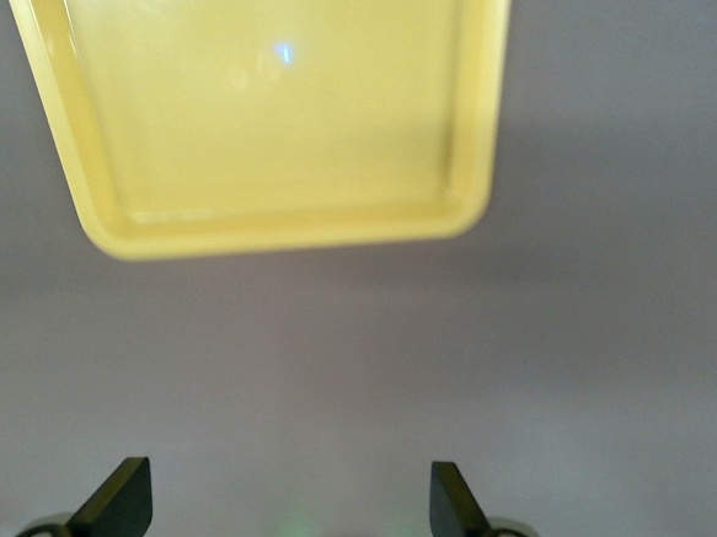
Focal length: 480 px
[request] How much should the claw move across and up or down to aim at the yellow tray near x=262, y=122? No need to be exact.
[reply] left by 38 millimetres, up by 173 millimetres
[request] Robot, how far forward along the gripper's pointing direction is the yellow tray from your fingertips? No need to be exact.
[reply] 236 millimetres
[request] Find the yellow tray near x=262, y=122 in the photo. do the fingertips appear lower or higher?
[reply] lower
